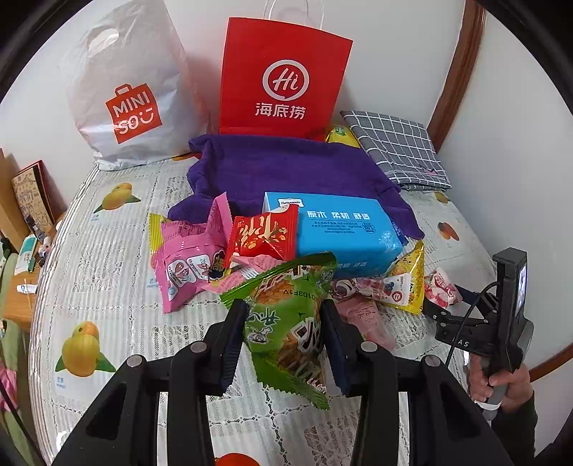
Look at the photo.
The distance between the lens and the folded grey checked cloth located at [397, 151] is 47 centimeters.
The distance between the lens and the white Miniso bag located at [125, 93] is 21 centimeters.
The distance between the lens and the pink packet located at [186, 264] is 18 centimeters.
